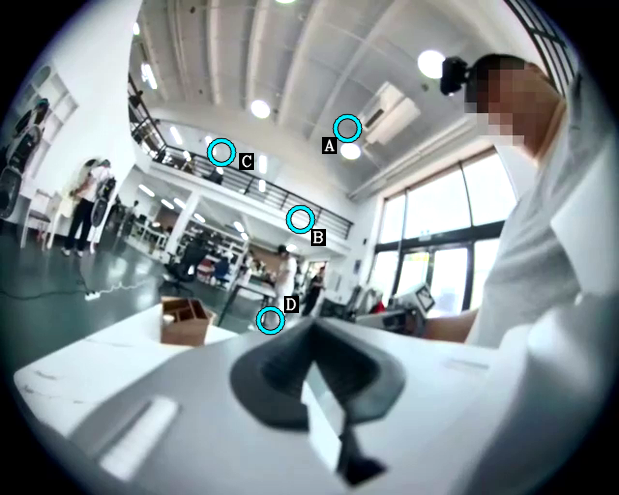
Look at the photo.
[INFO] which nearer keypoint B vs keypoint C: keypoint B
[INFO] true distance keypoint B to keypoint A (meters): 3.3
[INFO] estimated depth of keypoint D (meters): 2.5
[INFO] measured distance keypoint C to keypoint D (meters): 7.7
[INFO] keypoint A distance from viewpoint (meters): 3.7
